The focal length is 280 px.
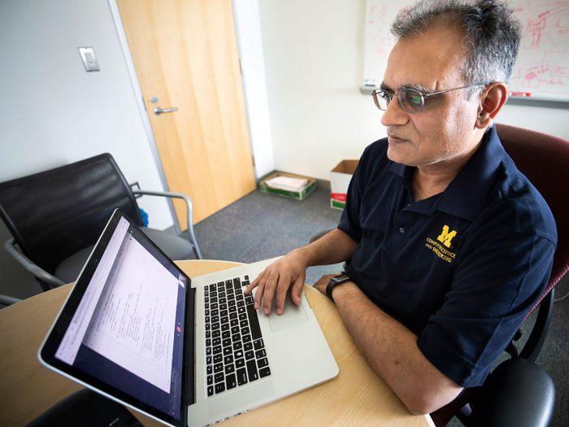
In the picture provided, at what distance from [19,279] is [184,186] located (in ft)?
3.99

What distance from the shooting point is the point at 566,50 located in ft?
5.28

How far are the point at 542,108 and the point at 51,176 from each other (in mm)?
2904

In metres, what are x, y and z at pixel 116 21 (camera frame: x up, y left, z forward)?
(1.20, 1.05, 1.76)

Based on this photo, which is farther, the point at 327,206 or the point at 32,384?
the point at 327,206

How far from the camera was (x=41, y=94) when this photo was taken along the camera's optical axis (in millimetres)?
1553

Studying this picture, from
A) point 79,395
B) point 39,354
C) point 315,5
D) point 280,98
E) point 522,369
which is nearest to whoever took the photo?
point 39,354

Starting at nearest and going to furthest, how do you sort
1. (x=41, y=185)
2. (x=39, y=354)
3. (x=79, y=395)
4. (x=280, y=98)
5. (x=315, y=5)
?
(x=39, y=354), (x=79, y=395), (x=41, y=185), (x=315, y=5), (x=280, y=98)

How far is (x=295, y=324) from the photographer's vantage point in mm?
716

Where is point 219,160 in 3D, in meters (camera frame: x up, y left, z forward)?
(0.51, 0.62, 2.70)

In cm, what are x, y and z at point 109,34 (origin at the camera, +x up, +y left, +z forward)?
(111, 109, 175)

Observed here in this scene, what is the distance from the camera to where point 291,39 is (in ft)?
8.47

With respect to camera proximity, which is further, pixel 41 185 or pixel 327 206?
pixel 327 206

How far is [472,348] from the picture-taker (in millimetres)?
538

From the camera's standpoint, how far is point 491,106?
2.27ft

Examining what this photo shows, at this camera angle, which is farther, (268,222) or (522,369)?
(268,222)

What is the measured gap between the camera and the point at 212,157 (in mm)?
2621

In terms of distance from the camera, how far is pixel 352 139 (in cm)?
266

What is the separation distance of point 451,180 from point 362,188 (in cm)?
32

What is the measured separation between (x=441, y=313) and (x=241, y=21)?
2.80 m

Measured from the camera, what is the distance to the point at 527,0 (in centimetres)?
162

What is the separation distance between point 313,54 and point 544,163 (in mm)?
2265

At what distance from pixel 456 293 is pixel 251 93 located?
272 centimetres
